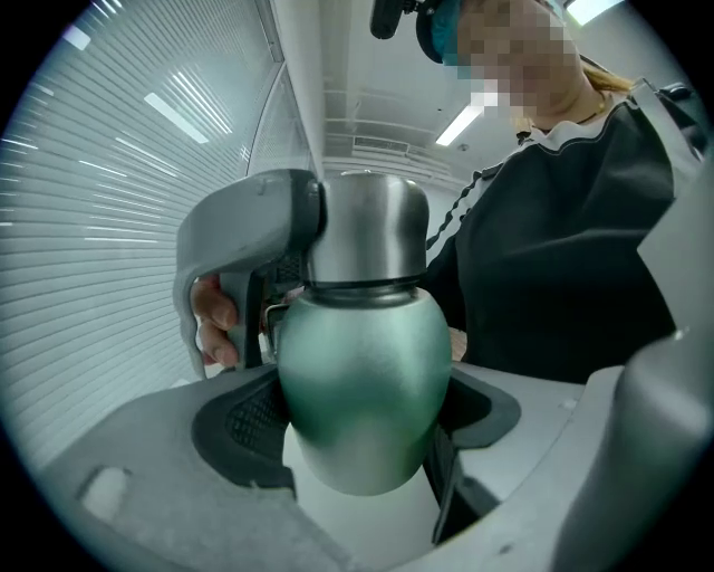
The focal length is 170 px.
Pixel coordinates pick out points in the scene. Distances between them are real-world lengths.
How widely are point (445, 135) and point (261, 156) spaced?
2608 mm

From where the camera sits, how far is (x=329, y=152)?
2.62 metres

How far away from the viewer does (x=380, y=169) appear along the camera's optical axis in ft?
8.76

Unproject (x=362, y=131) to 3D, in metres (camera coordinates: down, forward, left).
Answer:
(-2.492, 2.223, -0.051)

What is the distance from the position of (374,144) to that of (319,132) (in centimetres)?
89.6

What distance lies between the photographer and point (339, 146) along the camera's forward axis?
254.0cm

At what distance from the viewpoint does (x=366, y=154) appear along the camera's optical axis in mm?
2458

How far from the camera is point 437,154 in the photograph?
2.35 meters

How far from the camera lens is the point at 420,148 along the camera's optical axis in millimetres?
2287

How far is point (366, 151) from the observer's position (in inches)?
94.72

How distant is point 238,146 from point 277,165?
0.47 metres

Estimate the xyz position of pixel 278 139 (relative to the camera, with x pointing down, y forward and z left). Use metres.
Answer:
(-0.951, 0.852, 0.532)

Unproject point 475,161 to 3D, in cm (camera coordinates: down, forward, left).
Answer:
(-213.7, 223.1, -205.6)

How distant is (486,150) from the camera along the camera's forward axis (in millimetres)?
1945

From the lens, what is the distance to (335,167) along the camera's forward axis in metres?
2.67
